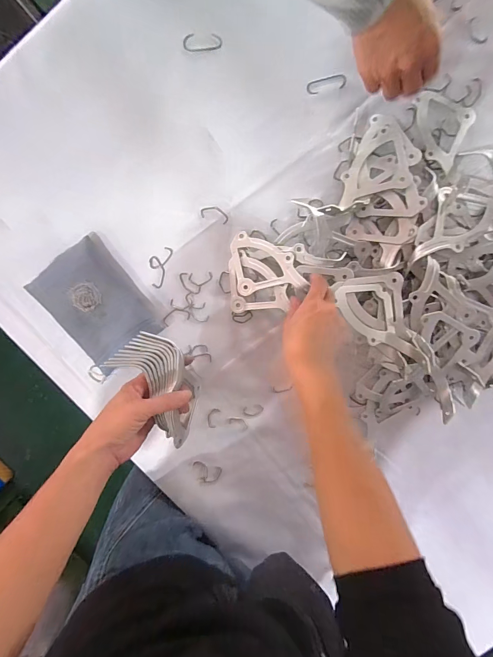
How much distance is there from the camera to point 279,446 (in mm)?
519

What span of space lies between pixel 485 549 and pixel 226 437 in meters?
0.492

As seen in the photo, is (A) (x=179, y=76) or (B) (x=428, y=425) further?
(B) (x=428, y=425)

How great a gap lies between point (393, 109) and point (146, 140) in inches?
13.57

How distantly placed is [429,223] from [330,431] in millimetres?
314

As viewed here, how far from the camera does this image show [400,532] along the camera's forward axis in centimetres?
28.2

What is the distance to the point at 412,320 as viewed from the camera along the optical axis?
457mm

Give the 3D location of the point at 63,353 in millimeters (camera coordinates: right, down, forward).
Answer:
(-273, 37, 492)

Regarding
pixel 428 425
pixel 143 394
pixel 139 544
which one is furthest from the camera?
pixel 428 425

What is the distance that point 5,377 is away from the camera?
1.356 m

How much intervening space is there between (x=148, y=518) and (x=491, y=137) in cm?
73.1

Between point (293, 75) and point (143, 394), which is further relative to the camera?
point (293, 75)

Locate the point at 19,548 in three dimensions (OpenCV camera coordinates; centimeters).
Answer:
(-19.1, 18.5, 27.7)

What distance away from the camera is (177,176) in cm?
46.2

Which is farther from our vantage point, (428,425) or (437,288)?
(428,425)

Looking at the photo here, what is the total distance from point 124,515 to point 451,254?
1.943ft

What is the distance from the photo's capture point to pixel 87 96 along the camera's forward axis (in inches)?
17.45

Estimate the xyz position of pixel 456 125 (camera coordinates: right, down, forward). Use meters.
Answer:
(0.291, -0.280, 0.455)

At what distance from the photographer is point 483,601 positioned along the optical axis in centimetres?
56.9

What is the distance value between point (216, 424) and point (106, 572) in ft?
0.728

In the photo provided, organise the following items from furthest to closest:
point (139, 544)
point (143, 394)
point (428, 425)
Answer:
point (428, 425)
point (139, 544)
point (143, 394)

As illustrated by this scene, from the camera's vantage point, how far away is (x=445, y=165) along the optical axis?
45.6cm

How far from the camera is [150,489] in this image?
55.6 centimetres
